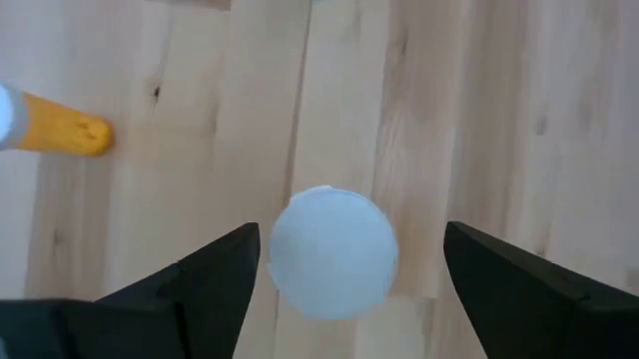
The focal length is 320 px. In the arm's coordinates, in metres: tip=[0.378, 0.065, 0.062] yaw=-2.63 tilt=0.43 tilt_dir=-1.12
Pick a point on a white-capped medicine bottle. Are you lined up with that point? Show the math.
White-capped medicine bottle: pixel (332, 252)
Spot straight below the gripper: (355, 234)
Error right in the image ≈ -0.007 m
Error up in the image ≈ -0.006 m
Image right, in the arm's axes = (cos(yaw), sin(yaw)) = (cos(-2.63), sin(-2.63)) = (-0.872, -0.490)
Image up, in the arm's axes = (-sin(yaw), cos(yaw)) = (0.490, -0.872)
Move = error right × image right + error up × image up = -0.007 × (-0.872, -0.490) + (-0.006) × (0.490, -0.872) = (0.003, 0.009) m
Target = tip + move = (0.378, 0.065) + (0.003, 0.009) = (0.381, 0.074) m
Length of the move = √(0.003² + 0.009²) = 0.009 m
Lined up (within 0.02 m)? 0.009 < 0.02, so yes
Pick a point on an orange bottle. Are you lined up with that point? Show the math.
Orange bottle: pixel (55, 132)
Spot straight below the gripper: (355, 234)
Error right in the image ≈ -0.123 m
Error up in the image ≈ 0.039 m
Image right, in the arm's axes = (cos(yaw), sin(yaw)) = (cos(-2.63), sin(-2.63)) = (-0.872, -0.490)
Image up, in the arm's axes = (-sin(yaw), cos(yaw)) = (0.490, -0.872)
Move = error right × image right + error up × image up = -0.123 × (-0.872, -0.490) + 0.039 × (0.490, -0.872) = (0.126, 0.026) m
Target = tip + move = (0.378, 0.065) + (0.126, 0.026) = (0.504, 0.091) m
Length of the move = √(0.126² + 0.026²) = 0.129 m
Lined up (within 0.02 m)? 0.129 ≥ 0.02, so no
